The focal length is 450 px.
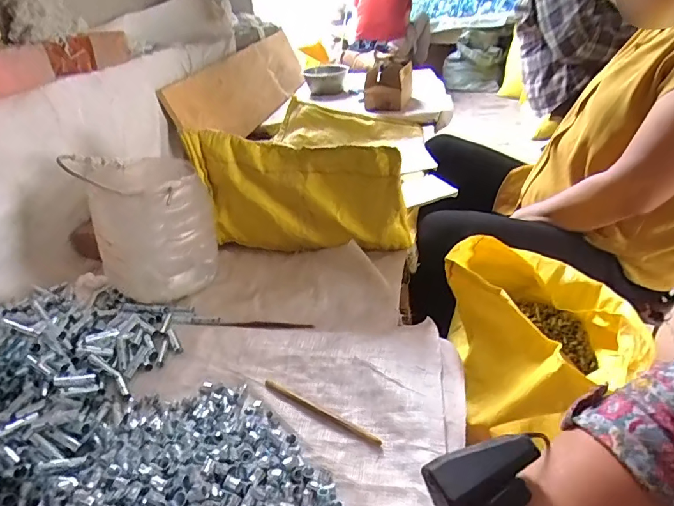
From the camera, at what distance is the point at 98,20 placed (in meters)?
0.838

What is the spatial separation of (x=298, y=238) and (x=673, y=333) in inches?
43.44

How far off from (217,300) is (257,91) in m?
0.718

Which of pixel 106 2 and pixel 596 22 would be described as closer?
pixel 106 2

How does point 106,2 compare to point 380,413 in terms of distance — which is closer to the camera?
point 380,413

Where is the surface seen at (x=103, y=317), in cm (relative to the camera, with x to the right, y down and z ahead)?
(-30.7, 8.4, 58.9)

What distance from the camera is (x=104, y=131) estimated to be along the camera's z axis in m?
0.739

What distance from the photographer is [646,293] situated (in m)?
0.824

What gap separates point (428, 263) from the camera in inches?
32.65

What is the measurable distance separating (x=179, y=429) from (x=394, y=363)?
22.9cm

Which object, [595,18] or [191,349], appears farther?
[595,18]

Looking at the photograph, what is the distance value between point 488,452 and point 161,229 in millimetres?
478

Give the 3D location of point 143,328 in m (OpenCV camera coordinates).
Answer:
(-0.248, 0.097, 0.573)

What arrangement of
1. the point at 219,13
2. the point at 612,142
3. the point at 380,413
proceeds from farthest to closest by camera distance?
1. the point at 219,13
2. the point at 612,142
3. the point at 380,413

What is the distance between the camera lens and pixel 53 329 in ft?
1.702

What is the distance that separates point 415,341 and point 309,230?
0.252 metres

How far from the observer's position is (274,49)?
1245 millimetres

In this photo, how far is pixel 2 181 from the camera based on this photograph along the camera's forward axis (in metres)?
0.574

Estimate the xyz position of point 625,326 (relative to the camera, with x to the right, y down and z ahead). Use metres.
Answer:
(0.336, 0.085, 0.522)

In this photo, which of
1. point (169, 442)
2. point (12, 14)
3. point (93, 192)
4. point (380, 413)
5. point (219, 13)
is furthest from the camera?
point (219, 13)

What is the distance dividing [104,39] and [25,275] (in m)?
0.387

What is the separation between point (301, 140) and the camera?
107.6 cm

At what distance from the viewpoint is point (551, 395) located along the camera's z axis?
1.571ft
